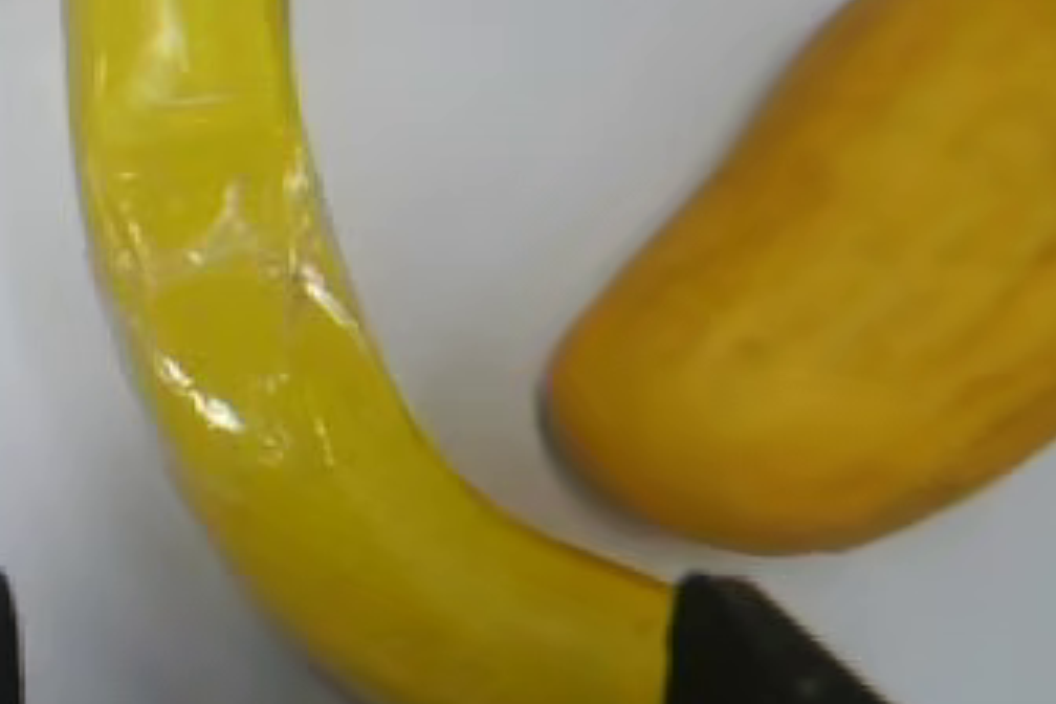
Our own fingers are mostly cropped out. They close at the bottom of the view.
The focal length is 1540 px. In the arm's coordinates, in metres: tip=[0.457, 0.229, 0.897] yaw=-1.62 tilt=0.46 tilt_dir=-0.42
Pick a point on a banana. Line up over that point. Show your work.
Banana: pixel (284, 394)
Spot straight below the gripper: (189, 524)
Gap right in the image ~ 0.013 m
Gap up in the image ~ 0.020 m
Image right, in the arm's axes = (cos(yaw), sin(yaw)) = (cos(-1.62), sin(-1.62)) = (-0.049, -0.999)
Image up, in the arm's axes = (-sin(yaw), cos(yaw)) = (0.999, -0.049)
Move = gap right * image right + gap up * image up = 0.013 * (-0.049, -0.999) + 0.020 * (0.999, -0.049) = (0.019, -0.014) m
New position = tip + move = (0.457, 0.229) + (0.019, -0.014) = (0.476, 0.215) m
Length of the move = sqrt(0.019**2 + (-0.014)**2) = 0.024 m
Lined up already (within 0.02 m)? 0.024 >= 0.02, so no
